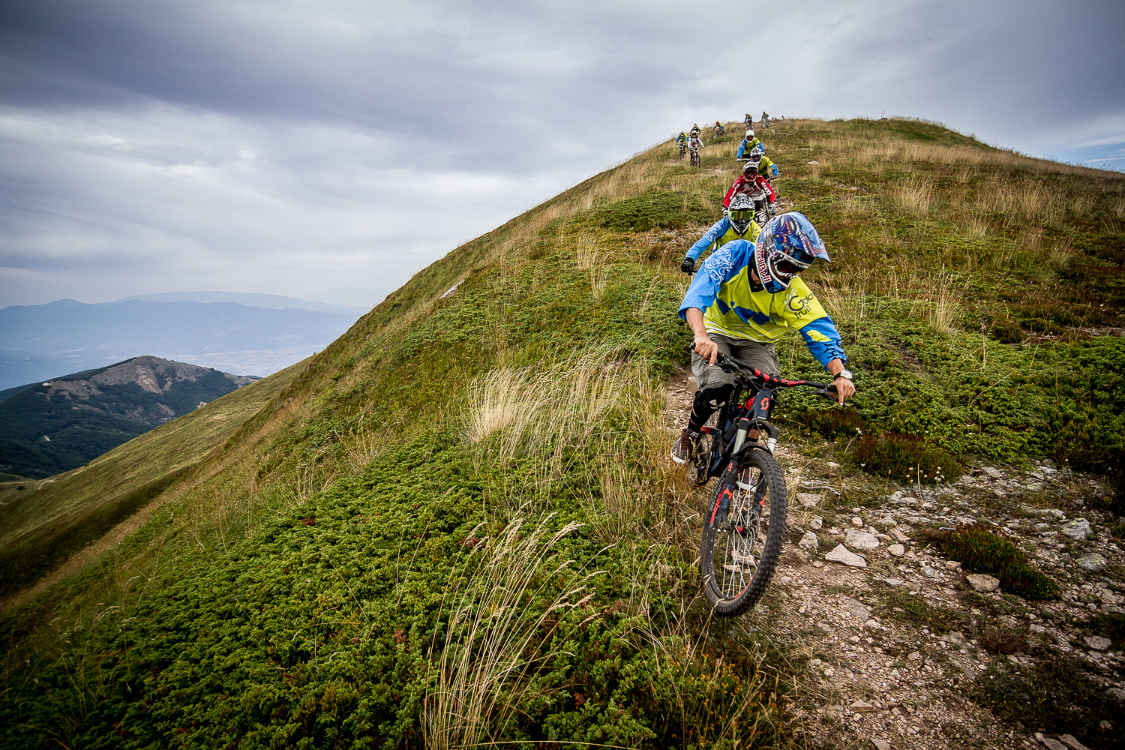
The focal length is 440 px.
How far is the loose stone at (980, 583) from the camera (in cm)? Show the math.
Endpoints: (968, 581), (1000, 581)
True size ≈ 27.5 cm
Size in the image = 1000 - 968 = 32 px
Depth = focal length · true size / size in the image = 440 · 27.5 / 32 = 378.1 cm
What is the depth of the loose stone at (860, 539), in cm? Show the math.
Endpoints: (844, 537), (880, 544)
True size ≈ 36.3 cm
Size in the image = √((880 - 844)² + (544 - 537)²) = 37 px
Depth = focal length · true size / size in the image = 440 · 36.3 / 37 = 431.7 cm
